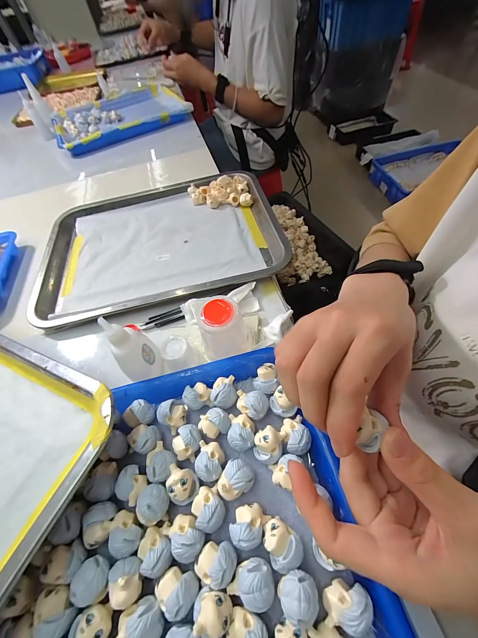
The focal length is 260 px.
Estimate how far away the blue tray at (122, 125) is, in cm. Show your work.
Opposite edges: (59, 147), (190, 103)
Real span: about 37.8 cm
Span in pixels = sqrt((190 - 59)^2 + (147 - 103)^2) = 138 px
Depth = focal length * real span / span in pixels = 260 * 37.8 / 138 = 71.2 cm
